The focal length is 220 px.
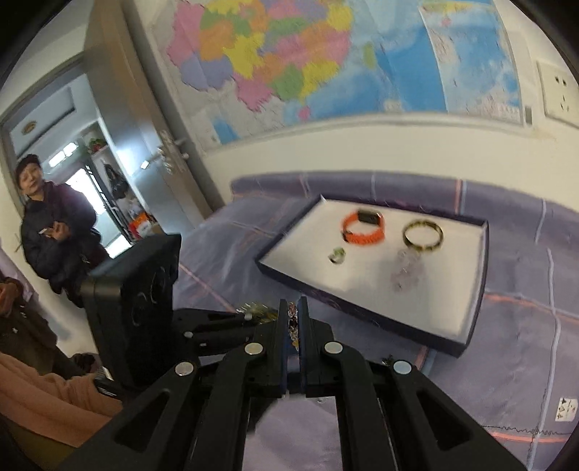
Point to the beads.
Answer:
(292,326)

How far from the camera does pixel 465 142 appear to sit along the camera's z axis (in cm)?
23.3

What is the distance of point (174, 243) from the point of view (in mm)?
134

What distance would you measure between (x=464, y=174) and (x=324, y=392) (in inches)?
15.03

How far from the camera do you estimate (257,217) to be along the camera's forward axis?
48.2 cm

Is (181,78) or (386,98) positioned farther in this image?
(181,78)

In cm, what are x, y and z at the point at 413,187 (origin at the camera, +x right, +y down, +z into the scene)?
(21.2, -10.9, 33.2)

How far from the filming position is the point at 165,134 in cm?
58.4

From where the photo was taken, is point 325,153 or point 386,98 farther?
point 325,153

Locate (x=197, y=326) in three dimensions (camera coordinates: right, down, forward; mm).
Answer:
(-73, 59, 155)

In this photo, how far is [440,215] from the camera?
0.863 ft

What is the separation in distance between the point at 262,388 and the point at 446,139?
1.272 ft

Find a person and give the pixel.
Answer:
(47,232)

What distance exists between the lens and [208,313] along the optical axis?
0.176m

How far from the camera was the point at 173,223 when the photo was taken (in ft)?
3.500

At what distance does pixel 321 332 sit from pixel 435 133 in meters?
0.352

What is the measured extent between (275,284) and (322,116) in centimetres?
32.5

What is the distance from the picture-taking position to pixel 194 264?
0.436 m

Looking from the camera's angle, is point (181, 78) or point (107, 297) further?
point (181, 78)
